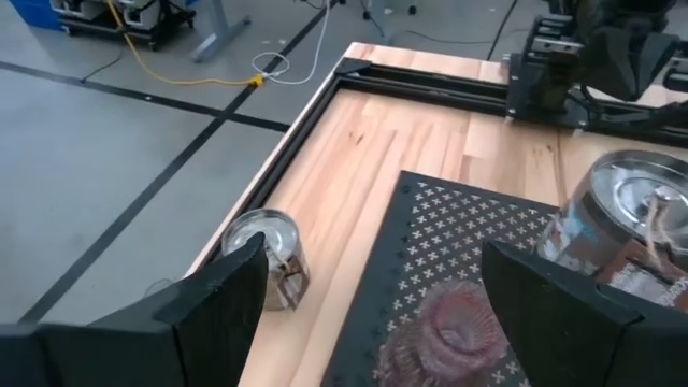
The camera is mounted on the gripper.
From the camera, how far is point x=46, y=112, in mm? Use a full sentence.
The range from the camera to point x=46, y=112 is 2074 mm.
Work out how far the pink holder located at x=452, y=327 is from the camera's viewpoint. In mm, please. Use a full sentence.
The z-distance from the camera to the pink holder located at x=452, y=327 is 150 mm.
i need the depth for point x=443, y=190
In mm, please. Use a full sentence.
The depth of point x=443, y=190 is 312 mm.
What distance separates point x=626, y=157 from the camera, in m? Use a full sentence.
In camera coordinates, point x=626, y=157 has a depth of 0.213 m.
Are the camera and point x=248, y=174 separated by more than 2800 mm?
no
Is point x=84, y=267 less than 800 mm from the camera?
no
